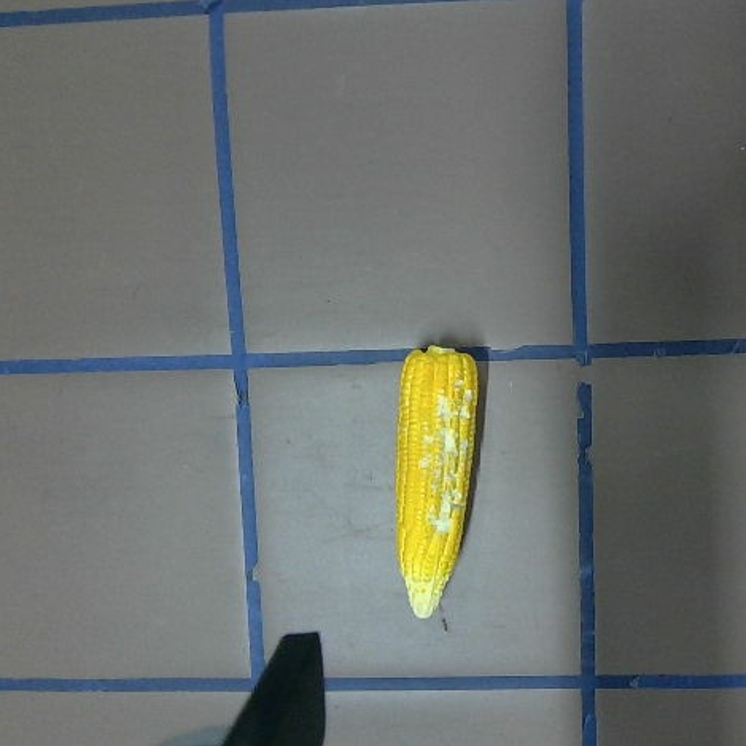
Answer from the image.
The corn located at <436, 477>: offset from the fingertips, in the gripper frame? 45 millimeters to the left, 38 millimeters down, 305 millimeters forward
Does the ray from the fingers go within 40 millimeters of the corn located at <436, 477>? no
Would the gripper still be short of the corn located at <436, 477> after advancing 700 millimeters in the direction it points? no
